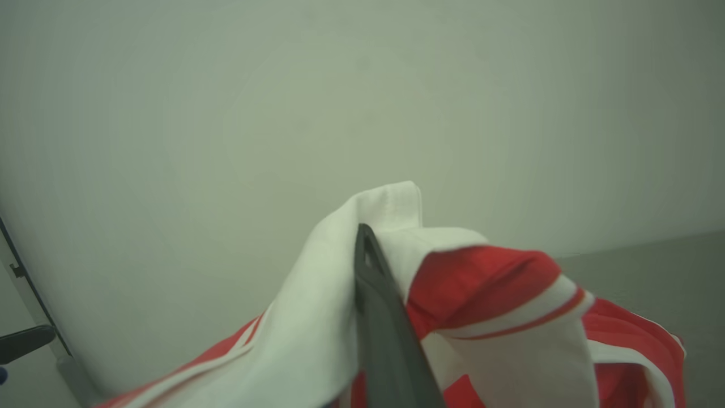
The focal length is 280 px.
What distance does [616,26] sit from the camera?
0.446 m

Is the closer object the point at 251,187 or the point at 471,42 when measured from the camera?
the point at 471,42

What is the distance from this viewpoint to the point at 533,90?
48.5 centimetres

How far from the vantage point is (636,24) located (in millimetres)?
442

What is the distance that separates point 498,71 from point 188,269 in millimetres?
761

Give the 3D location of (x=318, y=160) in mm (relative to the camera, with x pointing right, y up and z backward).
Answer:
(-89, 127, -546)

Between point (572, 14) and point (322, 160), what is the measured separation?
1.656 feet

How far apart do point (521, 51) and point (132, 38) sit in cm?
69.3

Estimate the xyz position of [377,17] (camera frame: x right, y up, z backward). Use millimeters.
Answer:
(25, 351, -461)

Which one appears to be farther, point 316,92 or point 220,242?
point 220,242

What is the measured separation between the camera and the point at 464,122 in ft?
1.674

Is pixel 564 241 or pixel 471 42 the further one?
pixel 564 241

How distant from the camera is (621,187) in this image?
1.712 feet

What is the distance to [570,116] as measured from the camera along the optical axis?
493 millimetres

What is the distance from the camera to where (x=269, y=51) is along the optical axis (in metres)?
0.481

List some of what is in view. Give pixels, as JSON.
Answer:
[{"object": "white cloth", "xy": [329, 306]}]

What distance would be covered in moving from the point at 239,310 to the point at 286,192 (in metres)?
0.322

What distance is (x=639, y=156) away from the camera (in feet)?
1.643
